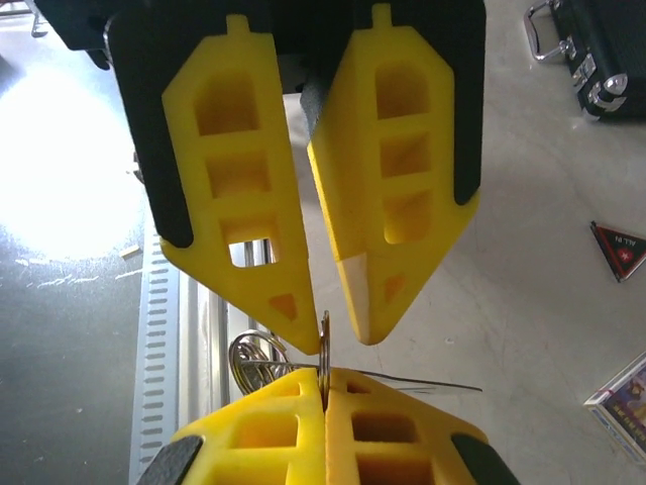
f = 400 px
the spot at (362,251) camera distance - 85 mm
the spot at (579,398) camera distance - 358 mm
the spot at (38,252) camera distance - 426 mm
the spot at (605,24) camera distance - 463 mm
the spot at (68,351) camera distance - 382 mm
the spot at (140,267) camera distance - 418 mm
